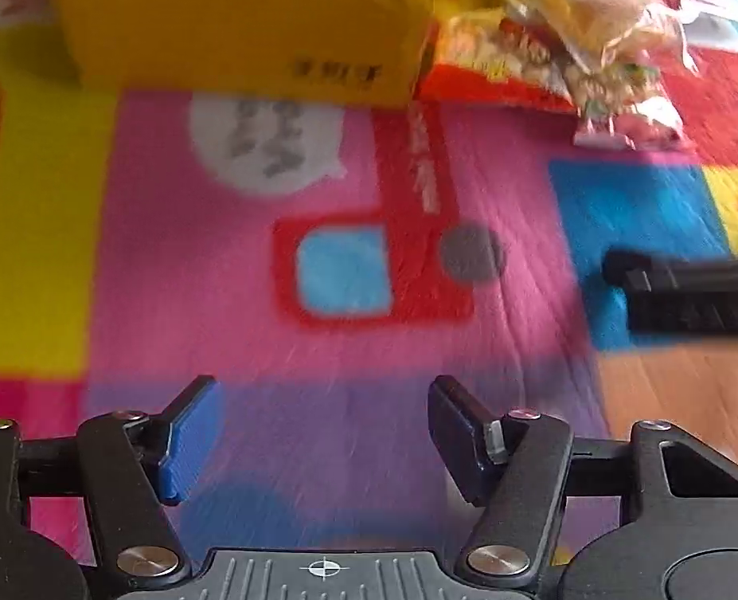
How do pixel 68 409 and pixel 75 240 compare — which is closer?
pixel 68 409

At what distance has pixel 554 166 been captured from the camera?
266 mm

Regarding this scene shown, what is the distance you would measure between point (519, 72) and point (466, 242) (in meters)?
0.092

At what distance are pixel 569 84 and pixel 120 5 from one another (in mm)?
207

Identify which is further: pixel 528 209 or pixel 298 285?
pixel 528 209

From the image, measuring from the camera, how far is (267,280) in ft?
0.736

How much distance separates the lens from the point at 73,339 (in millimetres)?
201

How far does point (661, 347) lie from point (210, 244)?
0.192 m

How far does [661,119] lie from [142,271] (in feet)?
0.836

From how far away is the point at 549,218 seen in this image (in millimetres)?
253

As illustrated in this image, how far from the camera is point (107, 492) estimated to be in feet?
0.242

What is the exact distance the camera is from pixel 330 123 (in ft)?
0.841

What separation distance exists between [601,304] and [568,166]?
0.070 m

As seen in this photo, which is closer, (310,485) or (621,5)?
(310,485)

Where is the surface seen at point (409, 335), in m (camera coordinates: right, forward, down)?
(0.015, 0.223, 0.013)

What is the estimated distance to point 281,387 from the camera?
0.209 m

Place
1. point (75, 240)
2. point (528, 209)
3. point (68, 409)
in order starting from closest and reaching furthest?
point (68, 409), point (75, 240), point (528, 209)

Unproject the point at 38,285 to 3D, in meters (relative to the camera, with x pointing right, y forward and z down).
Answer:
(-0.127, 0.206, -0.003)

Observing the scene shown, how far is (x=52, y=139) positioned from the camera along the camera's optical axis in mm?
232

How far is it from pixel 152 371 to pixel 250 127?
4.52 inches

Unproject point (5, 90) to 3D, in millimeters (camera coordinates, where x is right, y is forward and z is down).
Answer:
(-175, 238, -99)

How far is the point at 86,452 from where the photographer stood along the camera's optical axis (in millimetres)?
83

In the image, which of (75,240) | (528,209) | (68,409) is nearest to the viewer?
(68,409)
